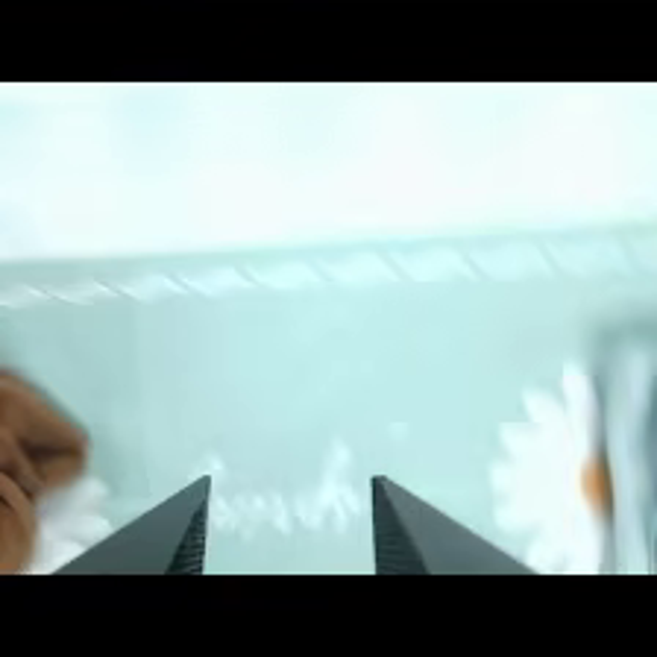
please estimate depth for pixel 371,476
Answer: Approximately 13.7 in.
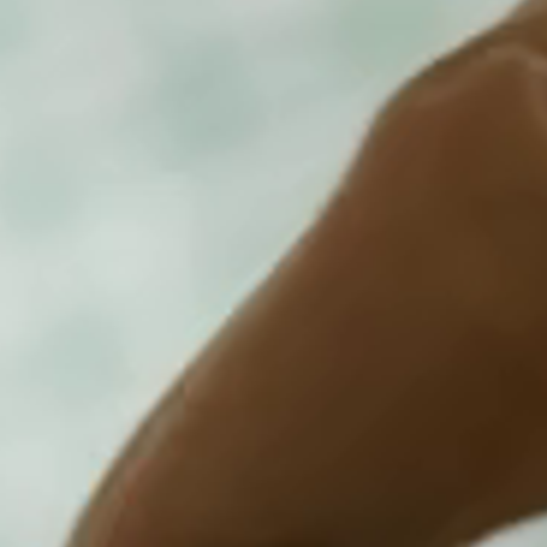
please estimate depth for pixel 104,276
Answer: Approximately 22.3 in.
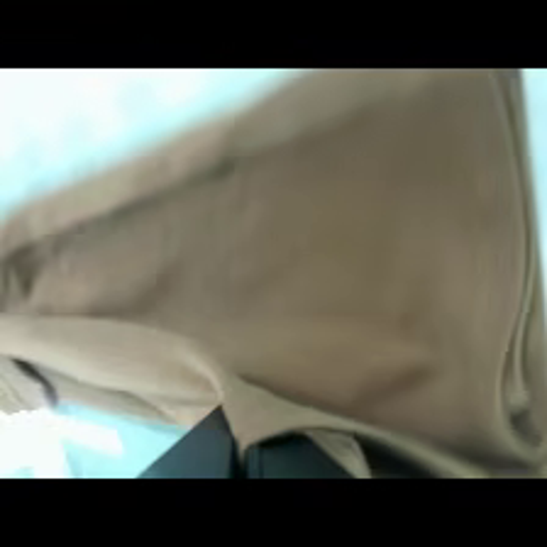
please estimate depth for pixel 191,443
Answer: Approximately 5.8 in.
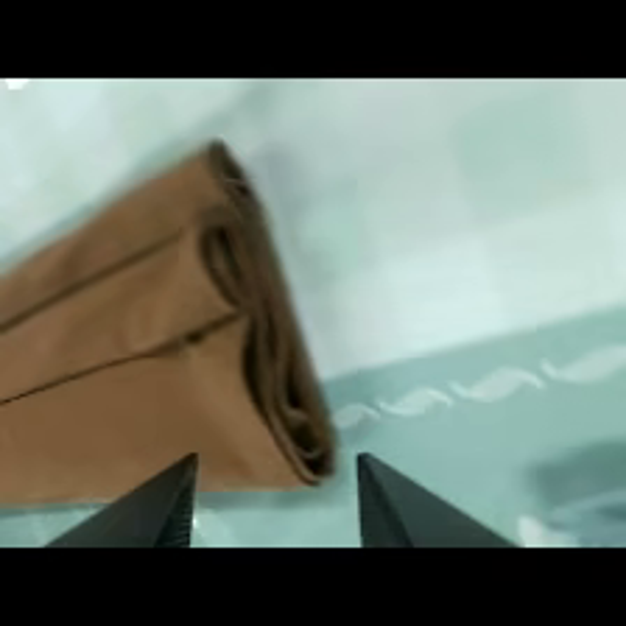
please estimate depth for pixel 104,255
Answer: Approximately 12.7 in.
